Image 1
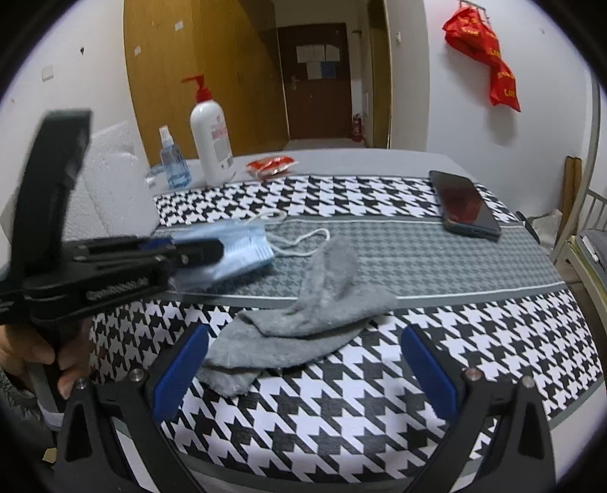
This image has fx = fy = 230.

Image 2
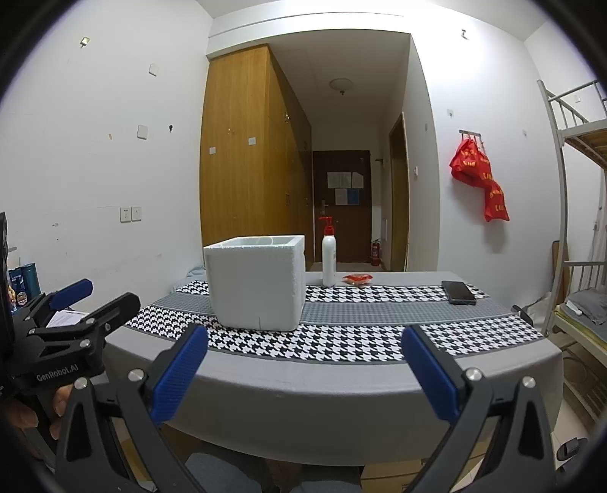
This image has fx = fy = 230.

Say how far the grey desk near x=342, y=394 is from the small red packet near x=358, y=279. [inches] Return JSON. {"answer_in": 17.3}
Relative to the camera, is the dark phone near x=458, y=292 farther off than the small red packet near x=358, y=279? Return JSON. {"answer": false}
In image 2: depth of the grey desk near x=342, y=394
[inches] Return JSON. {"answer_in": 10.0}
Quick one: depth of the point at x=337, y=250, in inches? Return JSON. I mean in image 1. {"answer_in": 5.8}
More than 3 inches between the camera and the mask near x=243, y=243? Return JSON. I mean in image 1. {"answer": true}
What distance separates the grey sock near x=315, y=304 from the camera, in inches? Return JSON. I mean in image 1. {"answer_in": 5.2}
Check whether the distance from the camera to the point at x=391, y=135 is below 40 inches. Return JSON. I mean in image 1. {"answer": false}
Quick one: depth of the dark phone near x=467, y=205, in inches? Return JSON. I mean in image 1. {"answer_in": 9.2}
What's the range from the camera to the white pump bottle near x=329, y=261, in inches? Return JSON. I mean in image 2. {"answer_in": 25.7}
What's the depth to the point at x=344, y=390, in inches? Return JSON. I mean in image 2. {"answer_in": 10.2}
